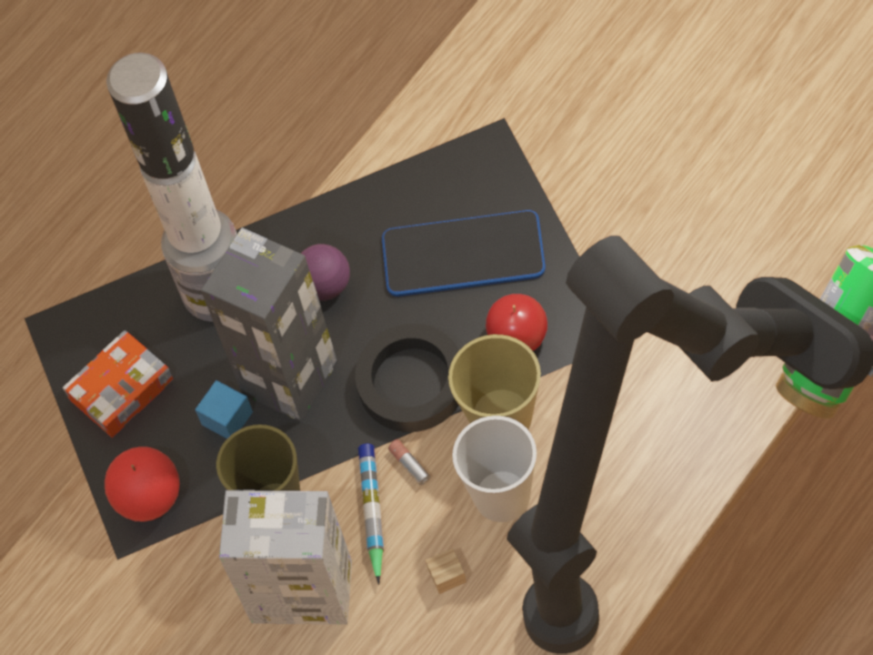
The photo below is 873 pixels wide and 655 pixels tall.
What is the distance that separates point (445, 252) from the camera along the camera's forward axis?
224.4 cm

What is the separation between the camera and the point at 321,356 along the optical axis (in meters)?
2.157

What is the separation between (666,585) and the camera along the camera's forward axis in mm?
2064

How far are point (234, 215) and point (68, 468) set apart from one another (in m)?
0.453

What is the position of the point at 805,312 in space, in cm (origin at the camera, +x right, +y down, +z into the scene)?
(31.5, -1.3, 189.4)

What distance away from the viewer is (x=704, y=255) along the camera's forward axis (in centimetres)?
222.3

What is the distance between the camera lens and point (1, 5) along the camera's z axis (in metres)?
3.483

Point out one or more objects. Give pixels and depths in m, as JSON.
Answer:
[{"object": "box", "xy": [286, 557], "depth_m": 1.933}, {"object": "can", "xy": [150, 115], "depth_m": 1.941}]

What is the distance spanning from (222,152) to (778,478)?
0.968 metres

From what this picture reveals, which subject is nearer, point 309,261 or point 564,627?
point 564,627

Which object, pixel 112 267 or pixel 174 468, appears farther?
pixel 112 267

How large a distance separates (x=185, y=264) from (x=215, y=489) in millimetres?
221

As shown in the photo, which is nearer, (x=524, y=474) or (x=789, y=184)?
(x=524, y=474)

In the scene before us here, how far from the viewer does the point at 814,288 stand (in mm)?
2193

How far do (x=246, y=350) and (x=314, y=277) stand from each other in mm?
146

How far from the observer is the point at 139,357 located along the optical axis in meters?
2.198

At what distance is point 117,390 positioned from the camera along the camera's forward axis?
218.3cm

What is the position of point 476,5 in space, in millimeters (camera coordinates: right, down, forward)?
(43, -347, 2392)
